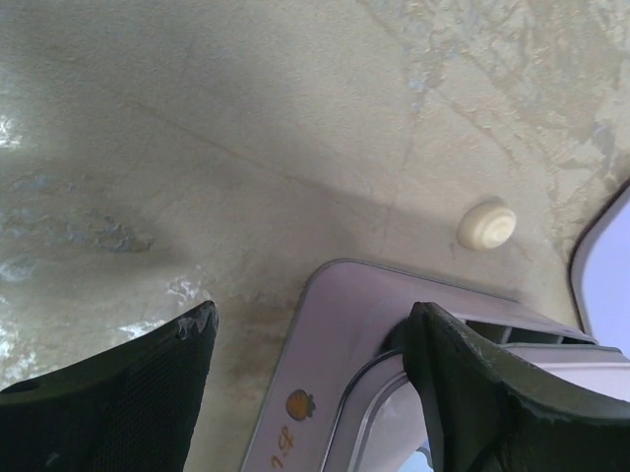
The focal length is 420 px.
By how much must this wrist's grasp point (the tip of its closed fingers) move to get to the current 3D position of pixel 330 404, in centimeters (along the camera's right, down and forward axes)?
(0.3, 3.6, 0.8)

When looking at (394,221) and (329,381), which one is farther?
(394,221)

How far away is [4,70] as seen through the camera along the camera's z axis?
0.130m

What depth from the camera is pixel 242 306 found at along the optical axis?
186mm

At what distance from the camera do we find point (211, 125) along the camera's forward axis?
0.160 m

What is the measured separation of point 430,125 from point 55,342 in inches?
7.23

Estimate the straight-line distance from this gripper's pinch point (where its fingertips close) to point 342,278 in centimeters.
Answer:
4.1

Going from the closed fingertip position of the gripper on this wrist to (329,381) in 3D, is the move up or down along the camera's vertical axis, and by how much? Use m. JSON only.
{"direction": "down", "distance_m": 0.029}

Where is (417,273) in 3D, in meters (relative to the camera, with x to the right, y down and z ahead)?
(0.057, 0.021, 0.229)

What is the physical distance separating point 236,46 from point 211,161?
0.141 feet

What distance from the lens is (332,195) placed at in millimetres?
192

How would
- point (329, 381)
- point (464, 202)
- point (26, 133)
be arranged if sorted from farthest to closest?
point (464, 202)
point (329, 381)
point (26, 133)

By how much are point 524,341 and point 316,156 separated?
0.140 metres

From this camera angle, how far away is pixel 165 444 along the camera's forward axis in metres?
0.106

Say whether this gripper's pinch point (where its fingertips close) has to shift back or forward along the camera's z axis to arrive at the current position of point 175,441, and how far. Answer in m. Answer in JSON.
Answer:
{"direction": "back", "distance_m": 0.036}

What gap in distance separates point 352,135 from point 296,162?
0.097 ft

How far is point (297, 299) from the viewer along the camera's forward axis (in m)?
0.198

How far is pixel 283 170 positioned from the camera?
0.585 feet

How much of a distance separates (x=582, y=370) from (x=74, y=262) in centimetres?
22.6

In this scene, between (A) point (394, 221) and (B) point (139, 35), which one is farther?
(A) point (394, 221)

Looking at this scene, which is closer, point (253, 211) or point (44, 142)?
point (44, 142)

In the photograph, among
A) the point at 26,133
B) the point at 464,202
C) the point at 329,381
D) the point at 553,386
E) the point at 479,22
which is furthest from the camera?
the point at 464,202

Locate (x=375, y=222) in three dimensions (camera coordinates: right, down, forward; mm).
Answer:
(30, -7, 207)

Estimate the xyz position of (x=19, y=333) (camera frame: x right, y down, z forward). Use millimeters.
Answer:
(-100, 33, 150)

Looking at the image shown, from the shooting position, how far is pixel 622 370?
222 mm

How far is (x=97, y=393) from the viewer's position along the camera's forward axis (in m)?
0.075

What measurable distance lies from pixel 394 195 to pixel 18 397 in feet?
0.562
